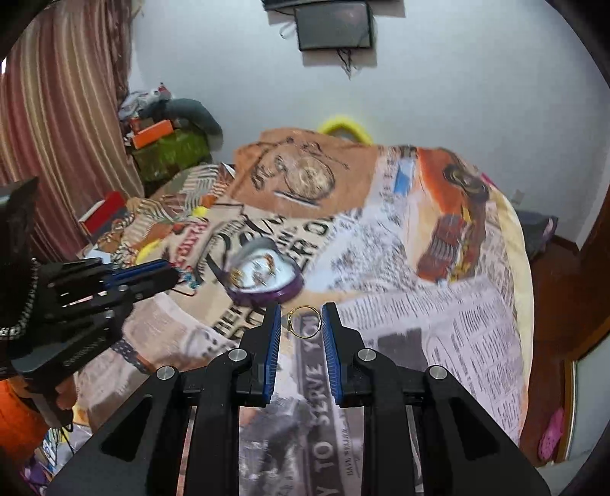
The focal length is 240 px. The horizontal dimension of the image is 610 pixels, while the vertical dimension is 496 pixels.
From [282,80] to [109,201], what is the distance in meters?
1.186

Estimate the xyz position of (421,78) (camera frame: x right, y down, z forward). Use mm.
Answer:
(644, -902, 843)

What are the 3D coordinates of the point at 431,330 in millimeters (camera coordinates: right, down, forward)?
(152, 89, 227)

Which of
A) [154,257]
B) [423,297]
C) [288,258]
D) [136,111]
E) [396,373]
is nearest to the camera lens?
[396,373]

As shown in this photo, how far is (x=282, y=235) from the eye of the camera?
0.384 meters

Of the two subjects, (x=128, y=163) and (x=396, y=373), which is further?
(x=128, y=163)

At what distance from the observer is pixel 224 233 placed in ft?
1.334

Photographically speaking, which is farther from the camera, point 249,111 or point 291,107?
point 249,111

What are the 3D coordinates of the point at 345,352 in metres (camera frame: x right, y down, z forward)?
(0.018, 0.038, 0.082)

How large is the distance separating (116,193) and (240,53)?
111.7cm

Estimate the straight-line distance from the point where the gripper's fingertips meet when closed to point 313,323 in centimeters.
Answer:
11.7

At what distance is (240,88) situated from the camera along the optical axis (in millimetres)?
1244

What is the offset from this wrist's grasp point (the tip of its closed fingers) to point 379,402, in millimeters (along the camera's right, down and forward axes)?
(23, 7, -74)

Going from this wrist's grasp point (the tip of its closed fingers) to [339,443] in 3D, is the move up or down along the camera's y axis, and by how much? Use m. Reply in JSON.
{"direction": "down", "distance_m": 0.121}

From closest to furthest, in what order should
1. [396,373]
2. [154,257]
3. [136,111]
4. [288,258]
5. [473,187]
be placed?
[396,373] < [288,258] < [154,257] < [473,187] < [136,111]

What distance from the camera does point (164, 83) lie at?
4.330ft

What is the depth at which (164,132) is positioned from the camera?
1.195 m

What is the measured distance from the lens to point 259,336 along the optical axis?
9.1 cm

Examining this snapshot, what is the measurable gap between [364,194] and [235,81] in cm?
130.3

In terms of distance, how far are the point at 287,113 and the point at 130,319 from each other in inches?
55.25

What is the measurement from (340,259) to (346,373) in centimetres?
26.9

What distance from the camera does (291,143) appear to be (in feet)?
2.014

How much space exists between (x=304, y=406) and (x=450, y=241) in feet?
1.258

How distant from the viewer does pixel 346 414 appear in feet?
0.550

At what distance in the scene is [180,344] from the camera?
261 millimetres

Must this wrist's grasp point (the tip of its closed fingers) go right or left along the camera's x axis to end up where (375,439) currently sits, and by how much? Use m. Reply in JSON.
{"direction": "right", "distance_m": 0.019}

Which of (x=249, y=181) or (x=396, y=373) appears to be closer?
(x=396, y=373)
